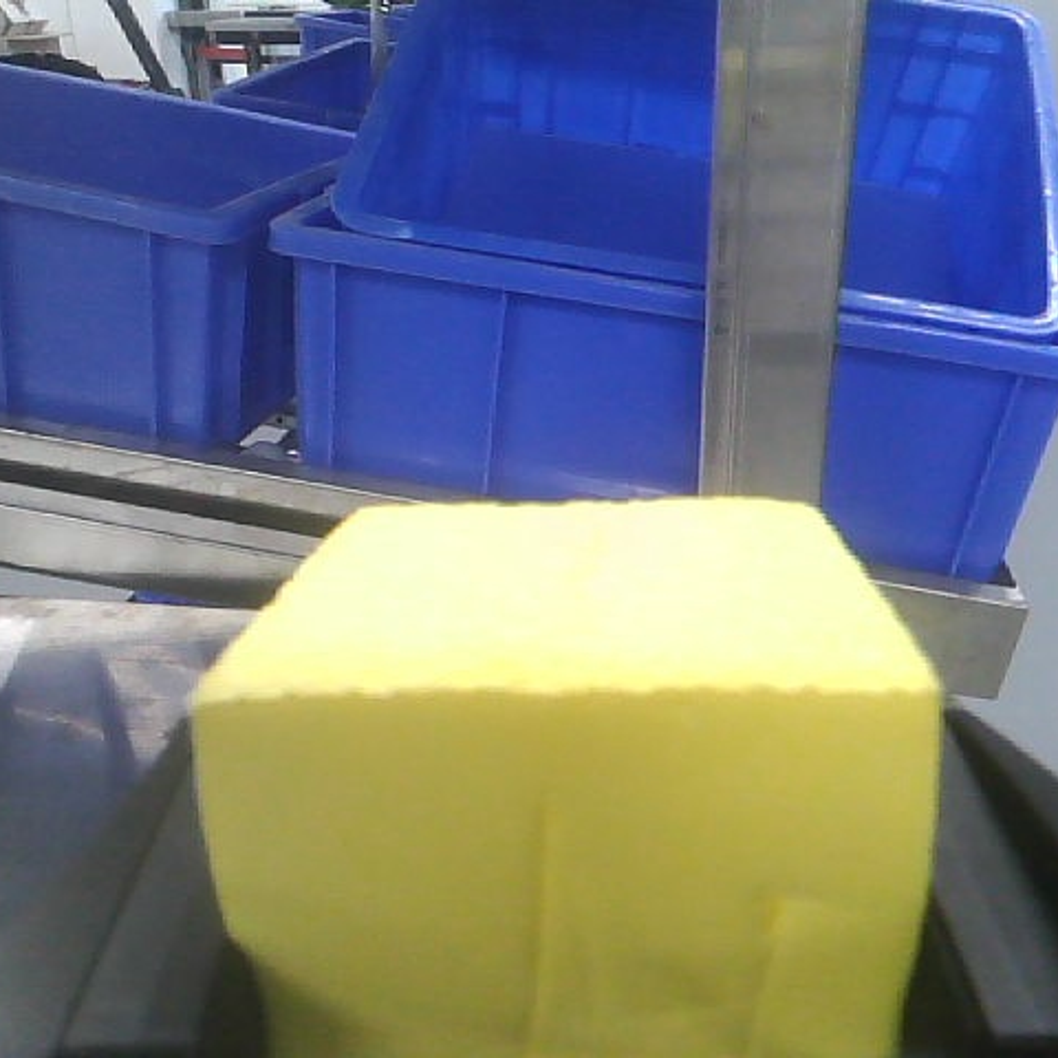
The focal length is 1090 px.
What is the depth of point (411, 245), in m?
0.610
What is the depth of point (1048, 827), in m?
0.087
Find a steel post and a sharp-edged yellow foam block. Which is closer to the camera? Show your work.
Steel post: pixel (774, 241), depth ≈ 51.4 cm
Sharp-edged yellow foam block: pixel (569, 682), depth ≈ 7.5 cm
Compare the depths: 7.5 < 51.4
Answer: sharp-edged yellow foam block
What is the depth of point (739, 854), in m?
0.080
